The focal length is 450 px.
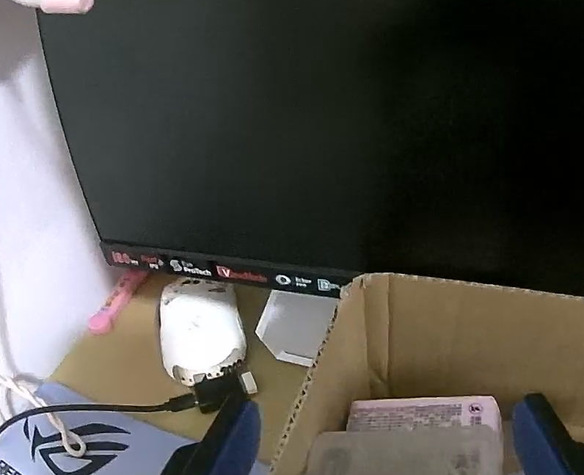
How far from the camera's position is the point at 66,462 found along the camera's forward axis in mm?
249

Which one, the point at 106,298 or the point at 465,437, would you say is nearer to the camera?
the point at 465,437

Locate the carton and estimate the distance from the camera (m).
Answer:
[539,337], 0.190 m

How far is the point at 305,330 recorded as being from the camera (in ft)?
0.946

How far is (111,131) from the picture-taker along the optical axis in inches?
8.55

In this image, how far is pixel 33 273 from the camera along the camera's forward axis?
0.343m

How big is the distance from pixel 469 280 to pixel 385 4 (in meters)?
0.127

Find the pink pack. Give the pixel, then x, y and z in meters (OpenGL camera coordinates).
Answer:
(421, 415), at (0.054, -0.077, -0.179)

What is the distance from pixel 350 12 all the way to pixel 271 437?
0.765 ft

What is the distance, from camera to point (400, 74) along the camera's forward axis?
0.155 meters

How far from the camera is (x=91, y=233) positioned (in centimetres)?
40.8

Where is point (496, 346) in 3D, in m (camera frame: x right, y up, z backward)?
(0.100, -0.053, -0.202)

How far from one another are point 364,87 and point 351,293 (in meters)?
0.089

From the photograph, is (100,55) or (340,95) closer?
(340,95)

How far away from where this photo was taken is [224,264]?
0.800ft

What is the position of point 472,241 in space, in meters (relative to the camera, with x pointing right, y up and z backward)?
(0.078, -0.001, -0.185)

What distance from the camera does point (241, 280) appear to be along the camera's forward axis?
0.246m

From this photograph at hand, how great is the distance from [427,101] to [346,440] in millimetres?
130

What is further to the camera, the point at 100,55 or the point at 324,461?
the point at 100,55
